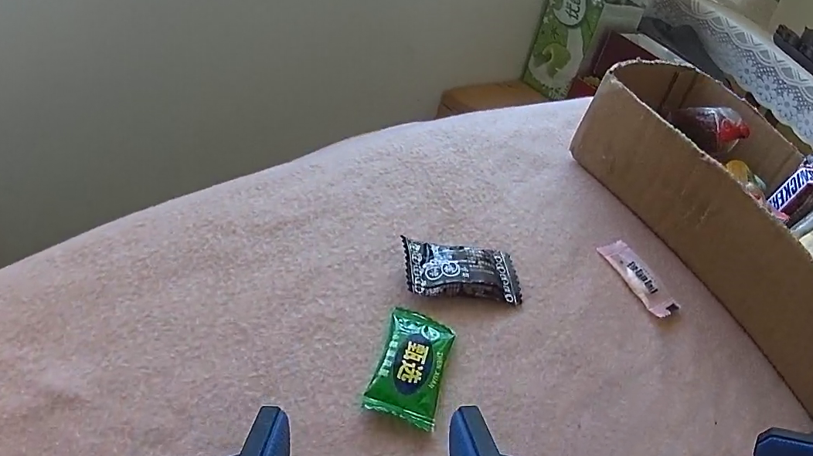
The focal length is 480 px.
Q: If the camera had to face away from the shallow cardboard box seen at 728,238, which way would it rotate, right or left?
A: Left
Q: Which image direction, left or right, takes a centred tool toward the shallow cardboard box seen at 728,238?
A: Right
